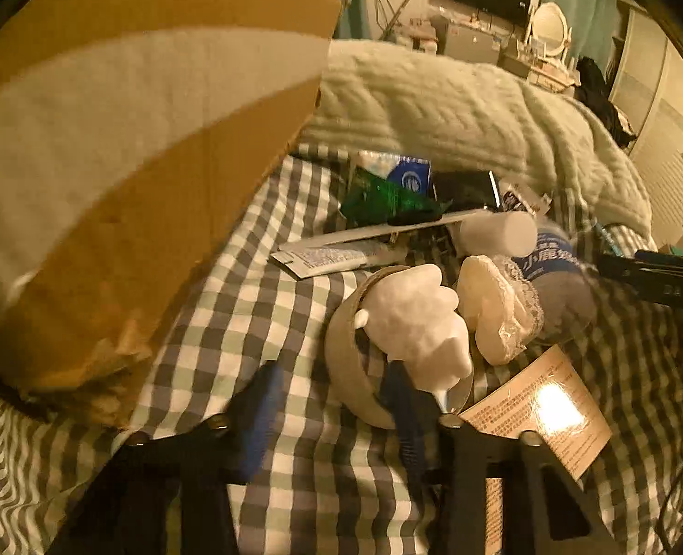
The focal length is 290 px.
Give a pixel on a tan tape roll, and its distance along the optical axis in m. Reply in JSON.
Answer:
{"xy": [343, 349], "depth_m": 0.120}

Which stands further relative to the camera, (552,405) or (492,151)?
(492,151)

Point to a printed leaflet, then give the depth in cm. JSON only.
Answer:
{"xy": [542, 414], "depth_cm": 9.9}

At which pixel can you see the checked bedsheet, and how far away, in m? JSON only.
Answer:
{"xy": [251, 312], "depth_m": 0.127}

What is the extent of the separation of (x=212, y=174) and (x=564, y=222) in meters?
0.313

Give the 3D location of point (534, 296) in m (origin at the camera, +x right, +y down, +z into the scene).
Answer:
(0.111, 0.009, 0.136)

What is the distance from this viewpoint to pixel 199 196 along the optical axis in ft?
0.290

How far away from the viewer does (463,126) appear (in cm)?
22.8

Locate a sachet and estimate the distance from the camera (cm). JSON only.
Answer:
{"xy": [334, 256], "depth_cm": 17.5}

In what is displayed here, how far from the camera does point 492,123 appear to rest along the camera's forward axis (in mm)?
225

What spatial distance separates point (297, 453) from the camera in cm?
10.2

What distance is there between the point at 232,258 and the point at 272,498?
12.1 centimetres

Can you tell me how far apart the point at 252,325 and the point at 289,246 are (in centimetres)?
7.1

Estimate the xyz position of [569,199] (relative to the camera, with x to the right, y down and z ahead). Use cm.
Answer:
(24.1, -8.6, 22.1)

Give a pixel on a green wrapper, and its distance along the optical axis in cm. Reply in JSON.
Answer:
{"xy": [380, 196], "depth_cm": 19.4}

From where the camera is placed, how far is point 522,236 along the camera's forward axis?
0.527ft

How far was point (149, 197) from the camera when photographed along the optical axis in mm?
60

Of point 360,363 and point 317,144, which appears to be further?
point 317,144

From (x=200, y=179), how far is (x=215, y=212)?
0.085ft

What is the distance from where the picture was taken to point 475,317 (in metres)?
0.134

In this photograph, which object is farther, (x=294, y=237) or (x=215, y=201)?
(x=294, y=237)

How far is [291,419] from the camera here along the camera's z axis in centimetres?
11.0

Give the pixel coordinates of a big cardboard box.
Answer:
(112,164)
